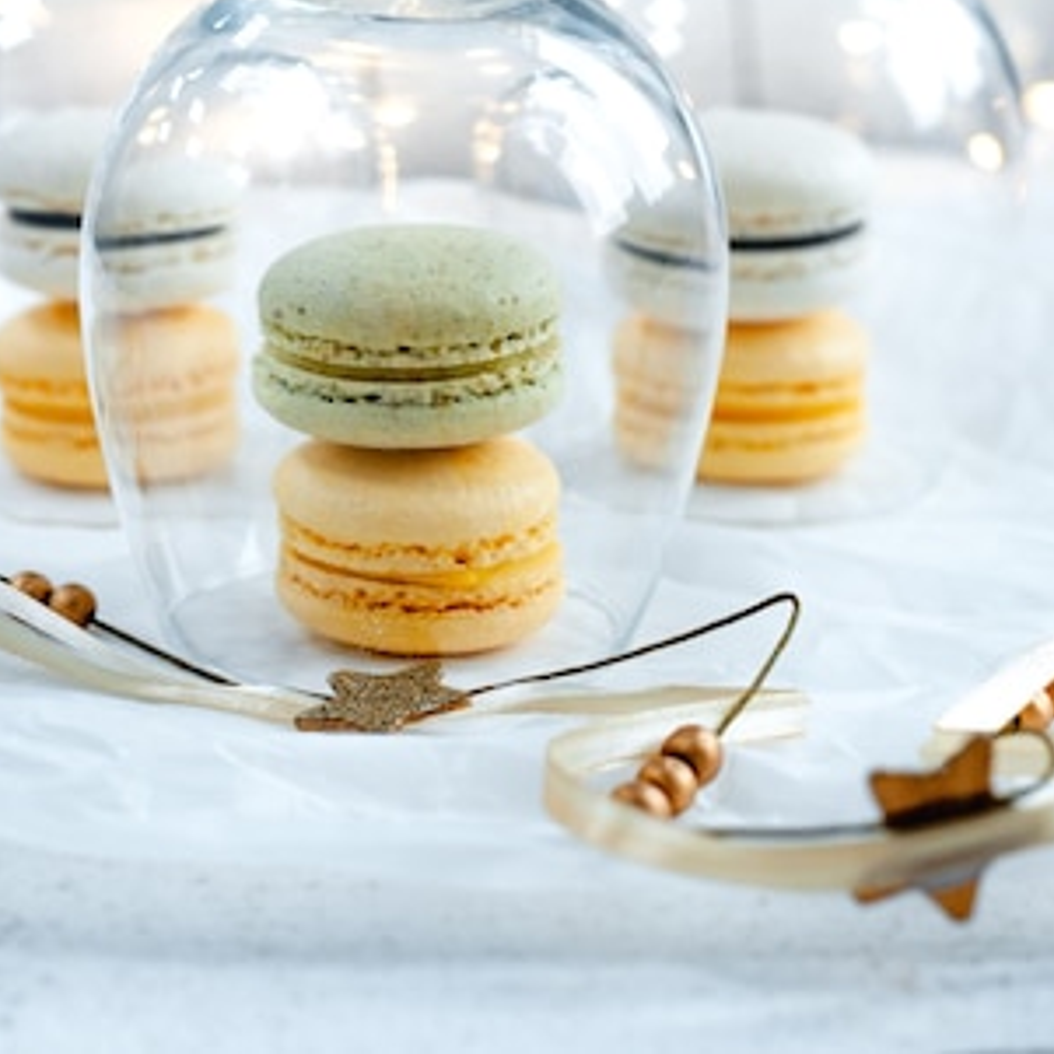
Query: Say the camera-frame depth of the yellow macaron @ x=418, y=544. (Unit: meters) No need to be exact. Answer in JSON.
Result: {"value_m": 0.72}
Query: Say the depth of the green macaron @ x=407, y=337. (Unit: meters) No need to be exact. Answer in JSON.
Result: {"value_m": 0.71}
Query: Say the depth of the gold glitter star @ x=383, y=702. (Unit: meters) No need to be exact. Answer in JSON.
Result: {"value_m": 0.70}
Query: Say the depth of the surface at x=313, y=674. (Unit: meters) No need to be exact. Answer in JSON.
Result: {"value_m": 0.72}
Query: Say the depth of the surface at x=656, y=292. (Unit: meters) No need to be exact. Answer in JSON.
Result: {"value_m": 0.75}
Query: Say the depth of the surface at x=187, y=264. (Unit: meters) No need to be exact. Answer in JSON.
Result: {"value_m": 0.75}
